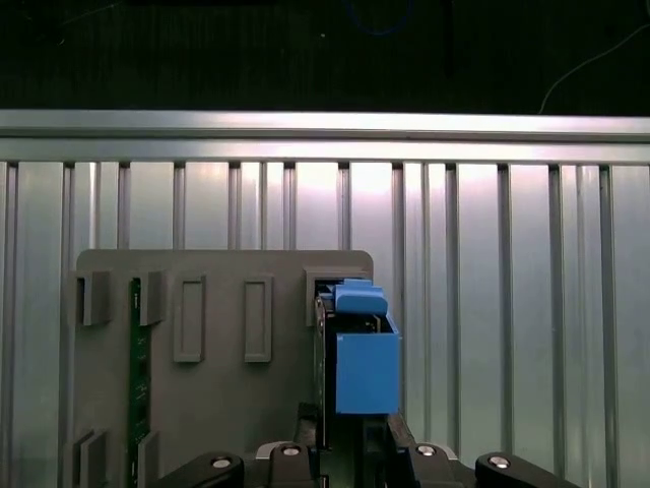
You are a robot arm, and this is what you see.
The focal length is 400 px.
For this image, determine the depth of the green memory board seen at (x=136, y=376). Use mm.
It's 254 mm away.
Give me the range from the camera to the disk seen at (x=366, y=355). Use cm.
12.6 cm, roughly.
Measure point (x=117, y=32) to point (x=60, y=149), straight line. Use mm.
Straight line: 1061 mm.
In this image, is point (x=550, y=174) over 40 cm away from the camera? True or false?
False
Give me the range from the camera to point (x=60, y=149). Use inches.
Roughly 11.1 in.
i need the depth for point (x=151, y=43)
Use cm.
Around 111.2 cm.
